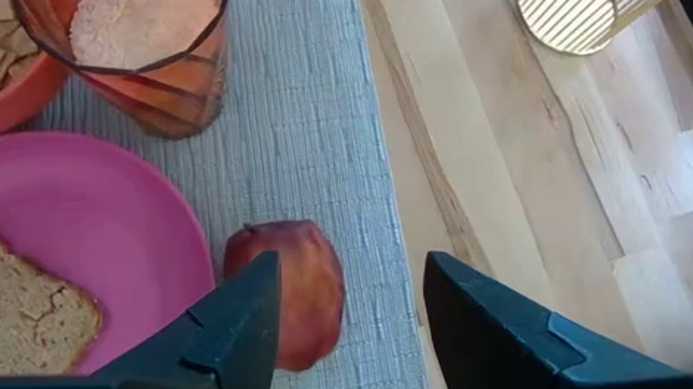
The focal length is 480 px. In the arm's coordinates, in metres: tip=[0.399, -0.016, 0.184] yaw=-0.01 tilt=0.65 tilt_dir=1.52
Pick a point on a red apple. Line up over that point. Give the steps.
Red apple: pixel (294, 288)
Going straight down, the gripper lands at: (331, 314)
Gap right in the image ~ -0.018 m
Gap up in the image ~ 0.012 m
Image right, in the arm's axes = (cos(yaw), sin(yaw)) = (cos(-0.01), sin(-0.01)) = (1.000, -0.010)
Image up, in the arm's axes = (-sin(yaw), cos(yaw)) = (0.010, 1.000)
Move = gap right * image right + gap up * image up = -0.018 * (1.000, -0.010) + 0.012 * (0.010, 1.000) = (-0.018, 0.012) m
New position = tip + move = (0.399, -0.016) + (-0.018, 0.012) = (0.381, -0.004) m
Distance to move = sqrt((-0.018)**2 + 0.012**2) = 0.022 m
Already lined up (within 0.02 m)? 0.022 >= 0.02, so no
